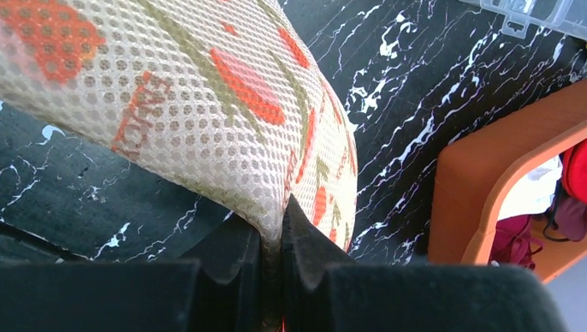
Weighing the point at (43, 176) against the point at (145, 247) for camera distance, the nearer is the point at (43, 176).
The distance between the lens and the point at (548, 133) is 413 mm.
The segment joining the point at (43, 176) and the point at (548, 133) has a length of 486 mm.
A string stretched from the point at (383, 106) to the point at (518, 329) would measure 367 mm.
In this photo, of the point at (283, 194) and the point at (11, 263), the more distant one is the point at (11, 263).
